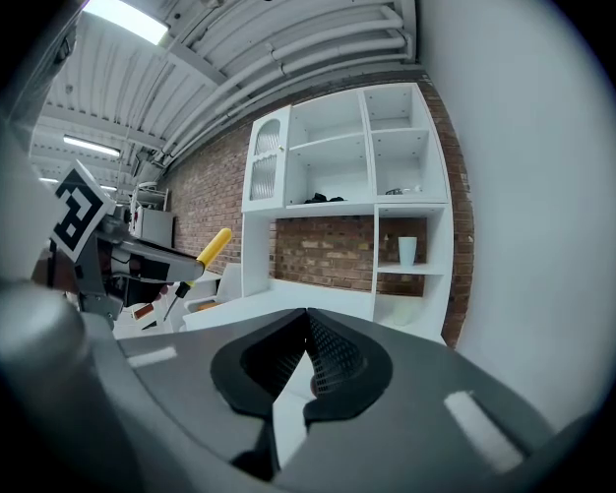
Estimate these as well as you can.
**What is the distance between the camera and the surface at <215, 217>? I need it in inches.**
58.5 inches from the camera.

**Estimate depth: the surface at <283, 281>. I need it in inches.**
The surface at <283, 281> sits about 39.3 inches away.

**Of the two, the cup at <407, 251> and the surface at <410, 285>, which one is farther back?**
It's the surface at <410, 285>.

**Of the surface at <203, 167> and the surface at <231, 153>, which sits deeper in the scene?**
The farther one is the surface at <203, 167>.

